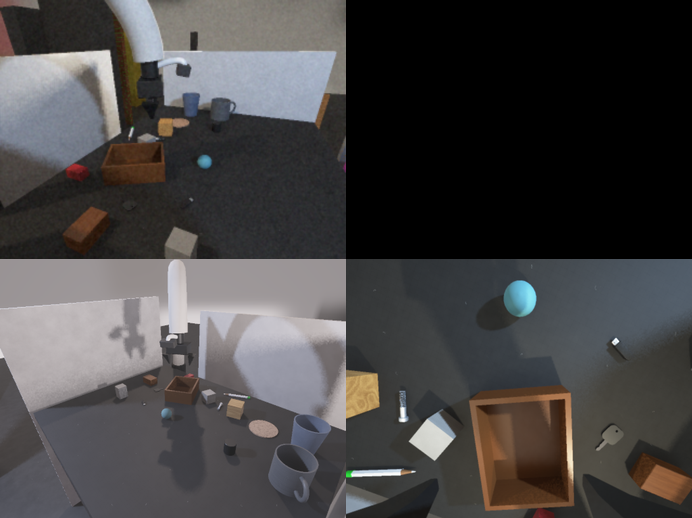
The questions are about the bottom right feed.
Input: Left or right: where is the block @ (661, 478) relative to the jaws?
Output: Right, that's it.
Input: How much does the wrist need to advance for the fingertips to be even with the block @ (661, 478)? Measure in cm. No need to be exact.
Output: 13 cm.
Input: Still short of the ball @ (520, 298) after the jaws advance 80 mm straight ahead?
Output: yes
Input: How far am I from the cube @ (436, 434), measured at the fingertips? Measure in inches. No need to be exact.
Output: My estimate: 7 in.
